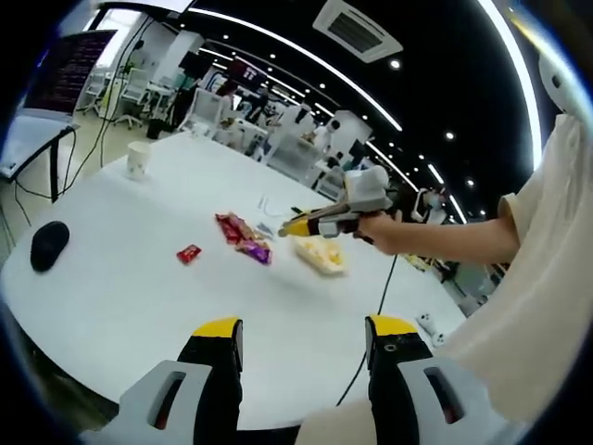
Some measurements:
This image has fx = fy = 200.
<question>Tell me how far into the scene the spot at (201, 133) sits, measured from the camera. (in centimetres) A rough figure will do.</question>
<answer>The spot at (201, 133) sits about 84 centimetres away.</answer>
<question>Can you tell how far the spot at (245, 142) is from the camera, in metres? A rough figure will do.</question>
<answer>About 2.52 metres from the camera.</answer>
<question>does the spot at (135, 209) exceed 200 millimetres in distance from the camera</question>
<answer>yes</answer>
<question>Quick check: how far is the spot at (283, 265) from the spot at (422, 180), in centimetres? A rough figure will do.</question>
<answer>Roughly 589 centimetres.</answer>
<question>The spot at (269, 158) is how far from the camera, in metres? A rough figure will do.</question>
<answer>Around 1.77 metres.</answer>
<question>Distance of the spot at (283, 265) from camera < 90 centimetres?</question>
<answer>yes</answer>
